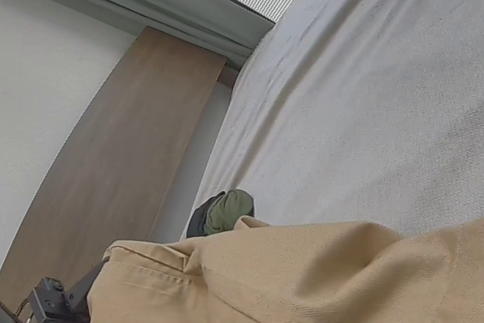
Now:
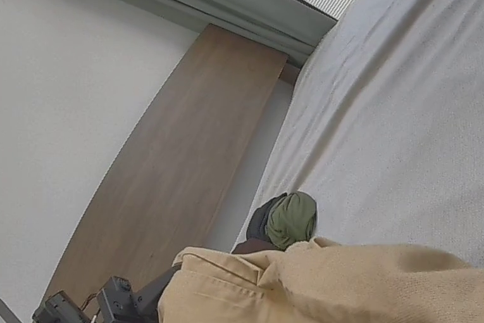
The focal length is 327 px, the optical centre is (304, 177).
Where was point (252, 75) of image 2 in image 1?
[191, 78]
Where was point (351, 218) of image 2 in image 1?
[284, 209]
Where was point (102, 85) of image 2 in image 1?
[37, 90]
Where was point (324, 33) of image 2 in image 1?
[262, 36]
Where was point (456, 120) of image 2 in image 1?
[379, 107]
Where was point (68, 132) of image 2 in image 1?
[3, 139]
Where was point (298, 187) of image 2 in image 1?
[236, 185]
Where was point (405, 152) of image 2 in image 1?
[334, 142]
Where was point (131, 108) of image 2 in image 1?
[68, 113]
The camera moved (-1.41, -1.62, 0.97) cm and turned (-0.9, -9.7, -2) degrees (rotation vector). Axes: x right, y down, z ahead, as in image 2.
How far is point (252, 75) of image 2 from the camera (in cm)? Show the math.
Match in image 1: (191, 78)
Lens distortion: too large to triangulate
Depth by eye ~ 131.6 cm
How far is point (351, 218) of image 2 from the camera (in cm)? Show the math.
Match in image 1: (284, 209)
Lens distortion: small
Corrected for the turn = (284, 209) rotated by (0.9, 9.7, 2) degrees = (338, 204)
Disparity in y = 204 - 218 = -14 px
Pixels from centre = 204 - 177 = 27 px
Depth = (focal length * move down - pixels from centre * move ahead) / disparity = (327 * (-1.62) - 27 * 0.97) / (-14) = (-529.74 - 26.19) / (-14) = -555.93 / (-14) = 39.7 cm
